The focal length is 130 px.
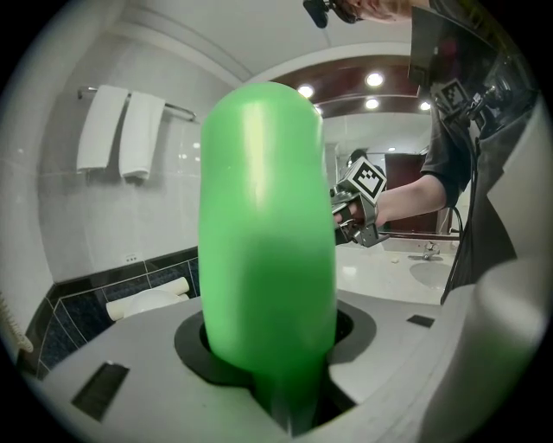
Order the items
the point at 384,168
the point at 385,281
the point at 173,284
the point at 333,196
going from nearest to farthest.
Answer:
the point at 333,196 → the point at 385,281 → the point at 173,284 → the point at 384,168

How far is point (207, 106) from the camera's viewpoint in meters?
0.641

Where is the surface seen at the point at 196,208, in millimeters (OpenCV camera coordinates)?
(-450, -48, 678)

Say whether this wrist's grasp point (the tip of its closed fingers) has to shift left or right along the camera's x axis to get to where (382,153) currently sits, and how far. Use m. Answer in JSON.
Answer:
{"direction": "right", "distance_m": 1.906}

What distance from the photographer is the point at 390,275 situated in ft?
1.561

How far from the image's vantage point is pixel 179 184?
22.81 inches

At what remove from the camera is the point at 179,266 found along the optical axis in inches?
22.95

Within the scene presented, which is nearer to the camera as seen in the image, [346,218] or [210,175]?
[210,175]

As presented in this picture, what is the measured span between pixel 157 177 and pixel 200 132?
0.377m

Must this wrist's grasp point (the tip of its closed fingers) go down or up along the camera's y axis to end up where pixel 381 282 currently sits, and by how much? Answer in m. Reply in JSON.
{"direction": "down", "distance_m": 0.238}

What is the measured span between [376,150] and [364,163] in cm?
257.9

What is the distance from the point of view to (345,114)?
3.208ft

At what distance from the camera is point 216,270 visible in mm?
53

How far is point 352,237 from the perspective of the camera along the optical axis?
22.5 centimetres

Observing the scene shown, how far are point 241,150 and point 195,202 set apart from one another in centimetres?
75.7

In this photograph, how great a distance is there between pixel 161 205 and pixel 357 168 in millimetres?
760

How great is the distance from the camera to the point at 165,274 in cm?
51.3

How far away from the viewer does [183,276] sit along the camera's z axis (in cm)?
60.1

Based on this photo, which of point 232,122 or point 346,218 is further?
point 346,218

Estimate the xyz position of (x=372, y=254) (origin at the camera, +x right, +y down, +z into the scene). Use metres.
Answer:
(0.634, 0.243, 0.707)

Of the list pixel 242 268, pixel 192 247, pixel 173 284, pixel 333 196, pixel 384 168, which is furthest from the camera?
pixel 384 168

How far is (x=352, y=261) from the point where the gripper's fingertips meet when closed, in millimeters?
736

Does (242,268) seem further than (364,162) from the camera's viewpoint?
No

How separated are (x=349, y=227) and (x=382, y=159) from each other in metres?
2.525

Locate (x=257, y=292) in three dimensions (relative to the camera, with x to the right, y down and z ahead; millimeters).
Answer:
(-7, 31, 49)

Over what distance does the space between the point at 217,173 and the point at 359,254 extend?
922mm

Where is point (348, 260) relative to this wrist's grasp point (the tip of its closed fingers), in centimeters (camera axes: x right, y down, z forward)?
(42.1, 20.1, 56.6)
